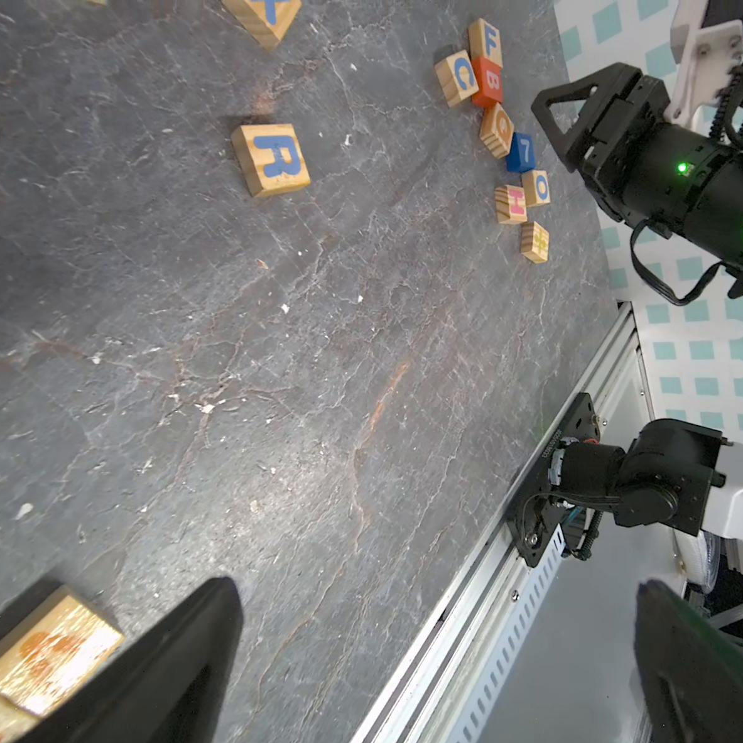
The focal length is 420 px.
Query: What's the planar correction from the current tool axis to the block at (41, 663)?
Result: 14.2 cm to the left, 7.1 cm down.
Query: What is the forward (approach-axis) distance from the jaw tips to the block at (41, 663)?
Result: ~2.8 cm.
